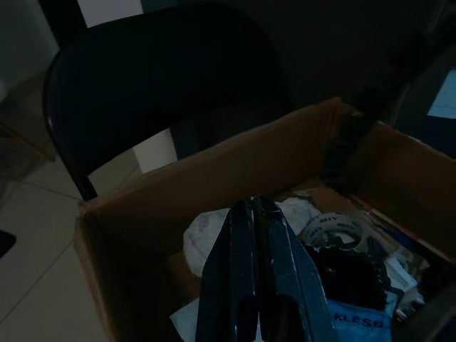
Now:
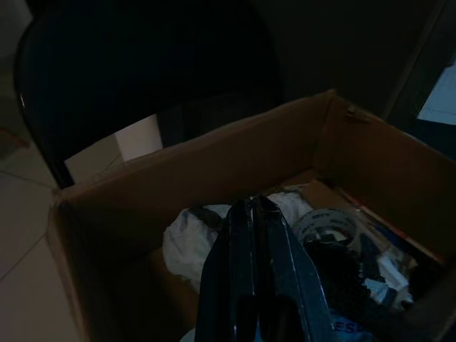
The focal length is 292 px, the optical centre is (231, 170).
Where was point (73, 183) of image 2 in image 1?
[96, 195]
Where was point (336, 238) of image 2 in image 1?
[343, 240]
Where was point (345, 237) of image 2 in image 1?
[353, 239]
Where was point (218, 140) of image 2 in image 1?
[227, 151]
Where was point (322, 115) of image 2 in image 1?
[328, 121]
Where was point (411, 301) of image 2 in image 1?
[422, 301]
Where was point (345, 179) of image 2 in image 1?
[355, 182]
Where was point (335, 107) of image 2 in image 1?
[341, 114]
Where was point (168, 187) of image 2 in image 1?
[182, 196]
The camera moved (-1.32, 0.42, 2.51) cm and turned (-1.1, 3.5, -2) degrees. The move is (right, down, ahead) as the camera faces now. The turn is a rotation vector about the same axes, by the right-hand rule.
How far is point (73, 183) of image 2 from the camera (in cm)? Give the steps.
In image 1: (96, 195)
Lens distortion: small
With the camera's turn undone = (96, 195) rotated by (1.1, -3.5, 2) degrees = (73, 185)
Disparity in y = 185 - 183 = 2 px, too small to triangulate
Estimated depth ≈ 42.2 cm
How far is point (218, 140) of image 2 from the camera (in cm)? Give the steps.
In image 1: (227, 151)
Lens distortion: small
With the camera's turn undone = (227, 151) rotated by (1.1, -3.5, 2) degrees = (210, 145)
Disparity in x = 210 - 218 = -8 px, too small to triangulate
Estimated depth ≈ 41.0 cm
